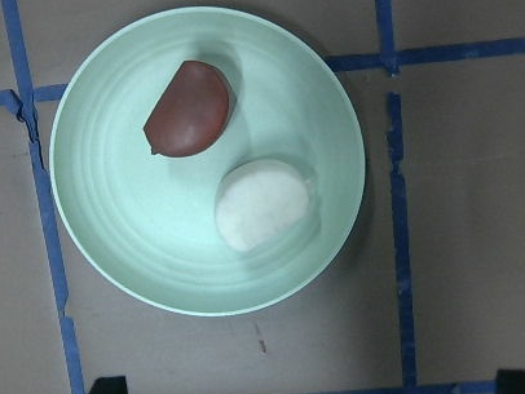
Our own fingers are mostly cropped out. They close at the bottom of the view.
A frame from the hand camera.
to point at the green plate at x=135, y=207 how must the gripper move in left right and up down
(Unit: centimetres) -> 10.0 centimeters to the left, 0.9 centimeters up.
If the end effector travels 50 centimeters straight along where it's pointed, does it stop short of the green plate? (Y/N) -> N.
